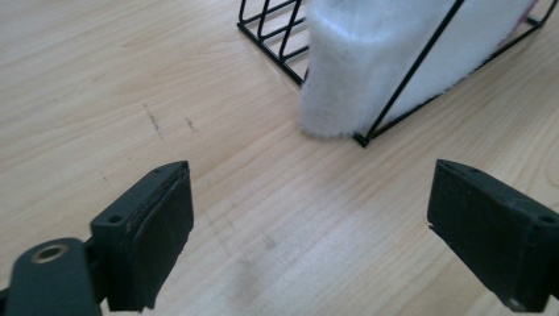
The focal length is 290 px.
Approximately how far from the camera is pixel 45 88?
23.1 cm

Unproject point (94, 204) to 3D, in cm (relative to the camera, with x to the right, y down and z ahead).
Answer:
(-11.4, 2.9, 17.5)

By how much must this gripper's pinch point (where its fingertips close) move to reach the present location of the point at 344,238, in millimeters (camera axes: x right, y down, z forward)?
(25, 36, 40)

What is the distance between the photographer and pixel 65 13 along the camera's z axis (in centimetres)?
28.7

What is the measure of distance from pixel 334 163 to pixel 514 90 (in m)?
0.140

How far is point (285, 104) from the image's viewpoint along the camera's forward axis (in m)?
0.204

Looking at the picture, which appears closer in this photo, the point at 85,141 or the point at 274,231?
the point at 274,231

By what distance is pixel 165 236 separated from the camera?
7.5 cm

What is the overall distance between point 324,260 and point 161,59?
20.4 centimetres

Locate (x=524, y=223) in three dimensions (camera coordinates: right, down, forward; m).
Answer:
(0.054, 0.014, 0.063)

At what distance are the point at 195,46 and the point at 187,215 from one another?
19.8cm

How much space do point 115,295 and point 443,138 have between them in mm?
188

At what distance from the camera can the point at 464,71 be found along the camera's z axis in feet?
0.645

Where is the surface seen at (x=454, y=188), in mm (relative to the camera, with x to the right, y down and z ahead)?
(51, 9, 83)

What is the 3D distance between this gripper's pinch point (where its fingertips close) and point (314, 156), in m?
0.069

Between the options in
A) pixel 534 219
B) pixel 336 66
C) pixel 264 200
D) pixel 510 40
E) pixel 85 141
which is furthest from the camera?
pixel 510 40

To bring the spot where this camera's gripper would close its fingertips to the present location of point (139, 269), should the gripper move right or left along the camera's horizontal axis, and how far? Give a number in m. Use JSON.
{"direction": "left", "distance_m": 0.041}

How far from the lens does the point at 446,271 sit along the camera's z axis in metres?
0.141

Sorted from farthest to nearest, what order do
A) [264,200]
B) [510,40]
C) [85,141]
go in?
[510,40] → [85,141] → [264,200]

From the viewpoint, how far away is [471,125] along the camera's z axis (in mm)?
184

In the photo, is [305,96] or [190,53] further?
[190,53]

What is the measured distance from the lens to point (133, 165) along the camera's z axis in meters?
0.187

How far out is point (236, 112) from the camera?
204mm

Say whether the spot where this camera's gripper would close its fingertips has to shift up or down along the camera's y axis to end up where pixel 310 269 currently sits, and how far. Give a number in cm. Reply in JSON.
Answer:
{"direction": "down", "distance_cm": 5.0}

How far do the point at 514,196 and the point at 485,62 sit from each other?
0.612 ft

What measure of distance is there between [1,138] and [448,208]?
0.283 meters

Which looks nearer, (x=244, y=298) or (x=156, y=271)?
(x=156, y=271)
